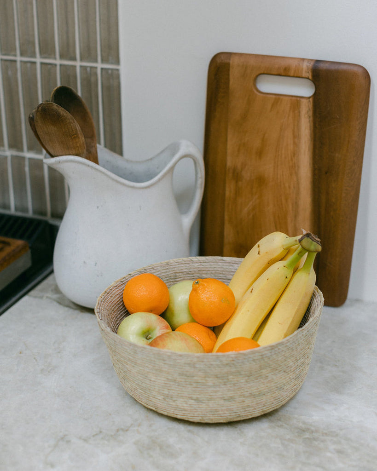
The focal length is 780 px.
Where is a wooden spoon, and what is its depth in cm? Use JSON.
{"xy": [79, 115], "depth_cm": 122.0}
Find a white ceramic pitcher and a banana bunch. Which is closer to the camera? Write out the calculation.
White ceramic pitcher: at (119, 218), depth ≈ 120.3 cm
Banana bunch: at (272, 289), depth ≈ 104.2 cm
Compare the depths: 104.2 < 120.3
Closer: banana bunch
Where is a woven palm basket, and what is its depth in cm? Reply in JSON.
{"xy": [205, 371], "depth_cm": 94.9}
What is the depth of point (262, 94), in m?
1.23
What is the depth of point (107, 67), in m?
1.34
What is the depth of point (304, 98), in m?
1.21
